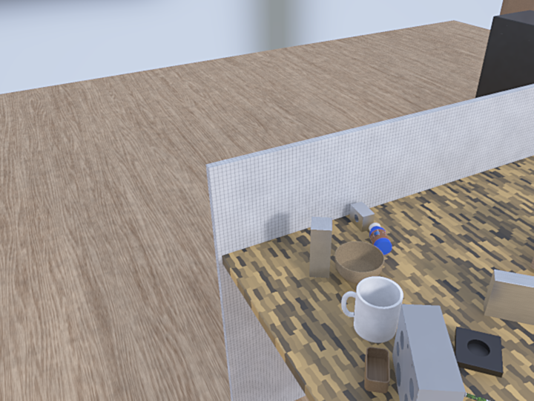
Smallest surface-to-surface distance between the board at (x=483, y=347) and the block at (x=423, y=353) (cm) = 5 cm
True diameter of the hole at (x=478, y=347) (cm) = 4 cm
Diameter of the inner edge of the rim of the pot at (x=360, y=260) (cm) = 11 cm
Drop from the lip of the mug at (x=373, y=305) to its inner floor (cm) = 10 cm
